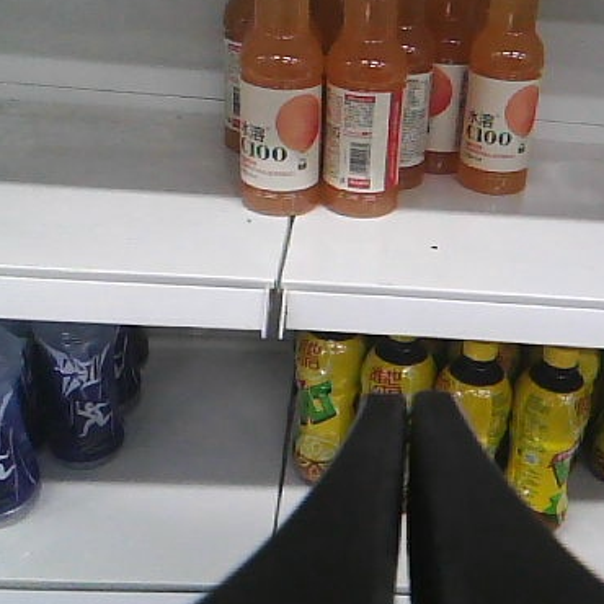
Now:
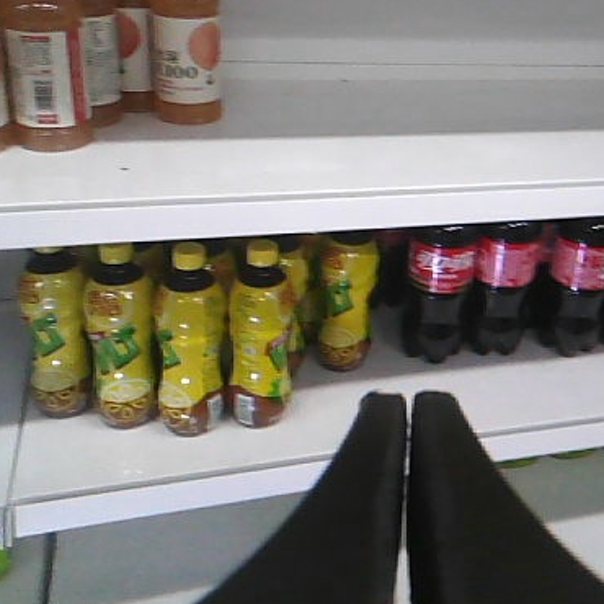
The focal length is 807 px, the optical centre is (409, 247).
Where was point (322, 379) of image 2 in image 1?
[595, 493]
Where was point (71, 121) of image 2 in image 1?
[380, 186]
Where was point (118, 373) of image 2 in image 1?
hidden
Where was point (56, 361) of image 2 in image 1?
[325, 431]
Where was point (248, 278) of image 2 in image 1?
[543, 378]
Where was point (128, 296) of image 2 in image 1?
[410, 377]
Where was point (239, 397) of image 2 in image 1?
hidden
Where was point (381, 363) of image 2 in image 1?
out of view
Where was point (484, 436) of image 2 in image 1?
out of view
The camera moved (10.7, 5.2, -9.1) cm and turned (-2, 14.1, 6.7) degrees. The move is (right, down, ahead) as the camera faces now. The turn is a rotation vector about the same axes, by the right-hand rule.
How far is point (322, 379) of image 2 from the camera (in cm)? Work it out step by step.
Same point in image 1: (595, 493)
Lens distortion: small
With the camera's turn undone = (595, 493) rotated by (2, -14.1, -6.7) degrees = (417, 445)
Parallax in x = 417 - 322 = 95 px
Pixels from centre = 417 - 409 = 8 px
Depth = (focal length * move right - pixels from centre * move ahead) / parallax = (807 * 10.7 - 8 * (-9.1)) / 95 = (8634.9 - (-72.8)) / 95 = 8707.7 / 95 = 91.7 cm
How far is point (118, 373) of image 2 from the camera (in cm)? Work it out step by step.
Same point in image 1: hidden, so can't triangulate
Estimated depth: about 80.0 cm
